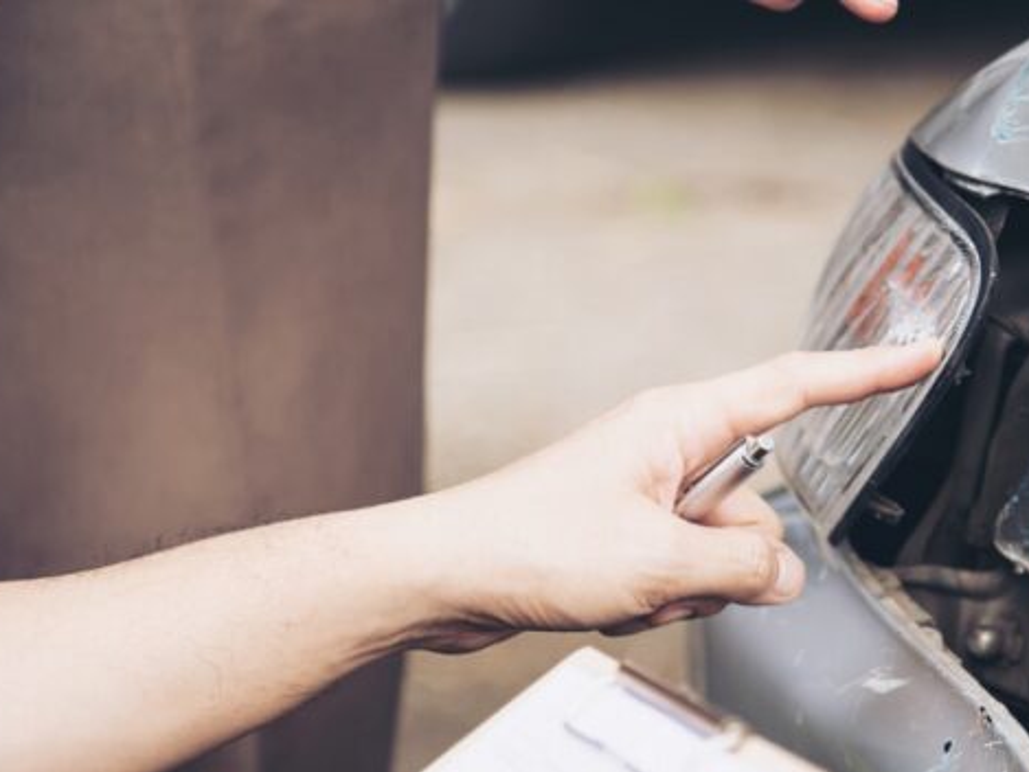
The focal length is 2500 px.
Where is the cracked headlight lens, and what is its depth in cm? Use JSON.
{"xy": [885, 303], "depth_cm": 126.2}
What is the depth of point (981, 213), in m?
1.23
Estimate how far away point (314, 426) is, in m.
1.54
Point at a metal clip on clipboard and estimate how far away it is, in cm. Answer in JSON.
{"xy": [648, 738], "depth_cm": 106.5}
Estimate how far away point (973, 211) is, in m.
1.22
